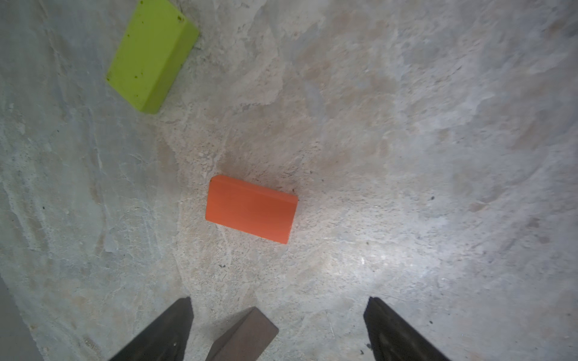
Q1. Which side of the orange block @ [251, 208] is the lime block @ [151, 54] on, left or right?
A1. left

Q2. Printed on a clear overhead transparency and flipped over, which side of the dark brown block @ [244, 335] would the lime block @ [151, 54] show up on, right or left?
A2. right

